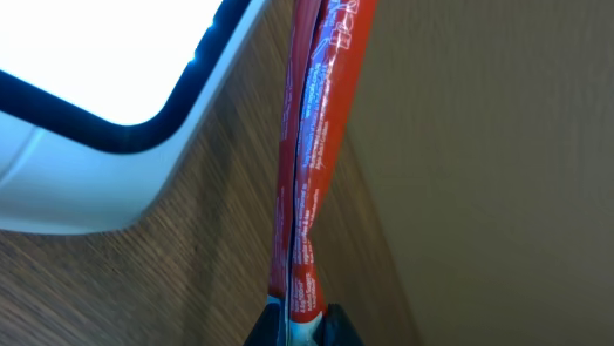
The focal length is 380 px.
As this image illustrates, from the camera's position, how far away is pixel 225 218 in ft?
0.680

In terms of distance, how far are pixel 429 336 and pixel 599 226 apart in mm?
301

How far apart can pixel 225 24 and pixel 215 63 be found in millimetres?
11

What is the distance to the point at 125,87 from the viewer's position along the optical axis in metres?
0.086

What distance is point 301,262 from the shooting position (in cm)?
8.5

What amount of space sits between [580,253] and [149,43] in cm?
33.8

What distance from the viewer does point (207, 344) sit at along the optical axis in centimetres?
20.0

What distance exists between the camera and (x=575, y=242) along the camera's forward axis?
28.8cm

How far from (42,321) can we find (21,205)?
72mm

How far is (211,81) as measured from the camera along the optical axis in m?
0.104

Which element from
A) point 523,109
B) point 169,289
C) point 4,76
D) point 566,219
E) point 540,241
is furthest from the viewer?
point 540,241

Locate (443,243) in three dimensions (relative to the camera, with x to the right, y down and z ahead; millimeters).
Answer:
(130, 67, 359)

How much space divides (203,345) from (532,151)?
0.236 m

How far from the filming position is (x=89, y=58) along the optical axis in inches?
3.06

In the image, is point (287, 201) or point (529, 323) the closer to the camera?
point (287, 201)

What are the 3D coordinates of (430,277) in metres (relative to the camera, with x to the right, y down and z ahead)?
(0.134, 0.113, 0.408)

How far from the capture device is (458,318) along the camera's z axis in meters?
0.440

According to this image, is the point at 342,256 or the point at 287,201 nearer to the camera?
the point at 287,201

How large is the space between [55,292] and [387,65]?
0.221 m

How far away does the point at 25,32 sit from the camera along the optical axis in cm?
6.9

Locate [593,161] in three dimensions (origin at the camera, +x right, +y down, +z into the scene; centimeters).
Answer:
(17.9, -0.7, 23.6)

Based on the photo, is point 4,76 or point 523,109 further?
point 523,109

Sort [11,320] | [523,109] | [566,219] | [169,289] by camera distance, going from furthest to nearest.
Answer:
1. [566,219]
2. [523,109]
3. [169,289]
4. [11,320]
